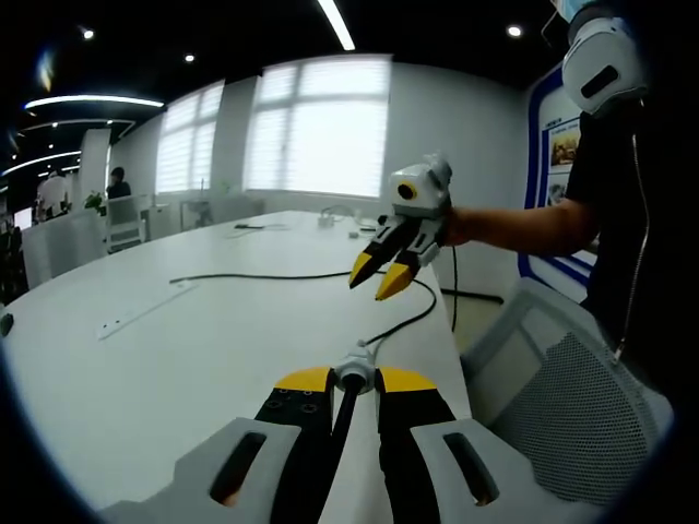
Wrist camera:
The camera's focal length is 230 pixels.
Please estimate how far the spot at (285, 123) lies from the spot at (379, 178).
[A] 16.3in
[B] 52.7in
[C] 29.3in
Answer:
[B]
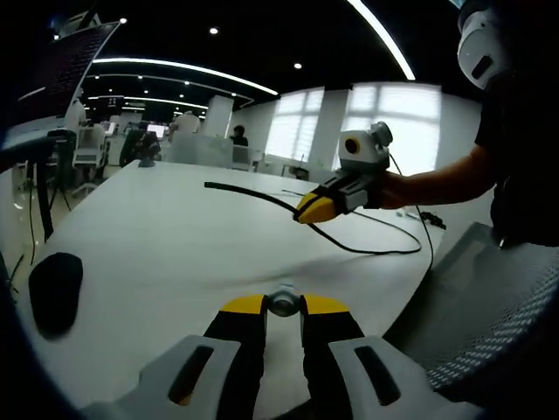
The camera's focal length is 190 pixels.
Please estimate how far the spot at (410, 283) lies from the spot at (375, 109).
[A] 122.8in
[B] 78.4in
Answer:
[A]
